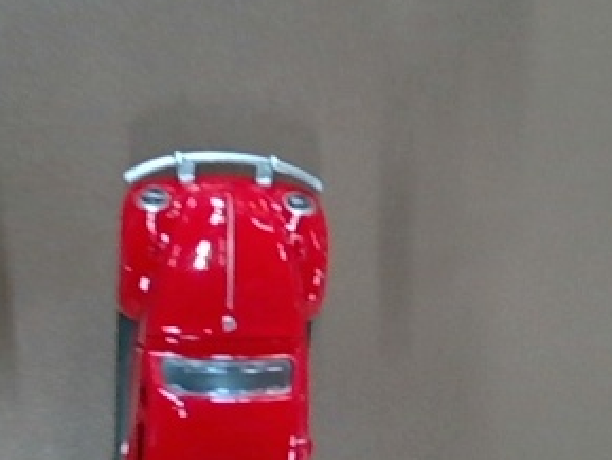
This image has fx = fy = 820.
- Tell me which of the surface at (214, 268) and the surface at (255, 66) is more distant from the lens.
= surface at (255, 66)
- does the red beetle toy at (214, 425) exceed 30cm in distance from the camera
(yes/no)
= no
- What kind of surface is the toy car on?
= A plain, grey-brown surface
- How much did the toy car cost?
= Can't tell from the photo
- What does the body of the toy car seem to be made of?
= It seems to be made of glossy painted metal or plastic.
